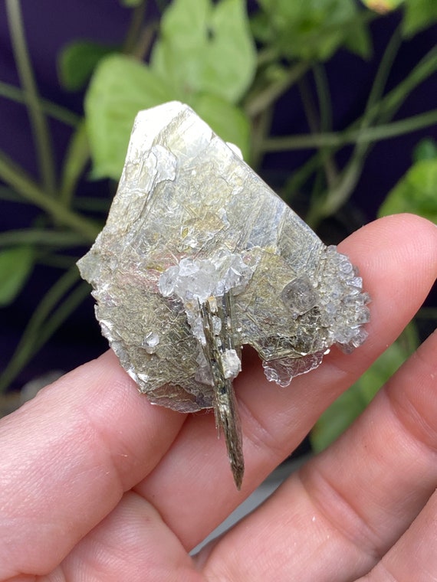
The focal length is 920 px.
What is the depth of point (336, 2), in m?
0.33
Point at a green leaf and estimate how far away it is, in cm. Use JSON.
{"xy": [117, 109], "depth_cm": 29.8}
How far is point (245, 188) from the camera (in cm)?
26.2
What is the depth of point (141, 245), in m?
0.27
